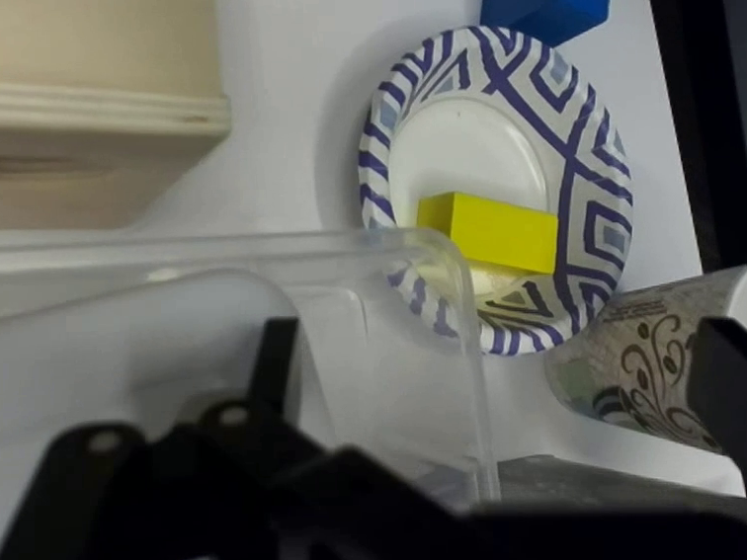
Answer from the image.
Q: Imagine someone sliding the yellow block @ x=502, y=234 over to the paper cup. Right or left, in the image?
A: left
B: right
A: B
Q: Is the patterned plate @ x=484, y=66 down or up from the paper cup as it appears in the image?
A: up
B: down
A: A
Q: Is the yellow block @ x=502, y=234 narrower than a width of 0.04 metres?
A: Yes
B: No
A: A
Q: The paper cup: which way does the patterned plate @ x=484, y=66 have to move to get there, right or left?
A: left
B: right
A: B
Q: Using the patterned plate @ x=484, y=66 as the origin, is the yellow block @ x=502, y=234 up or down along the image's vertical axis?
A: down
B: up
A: A
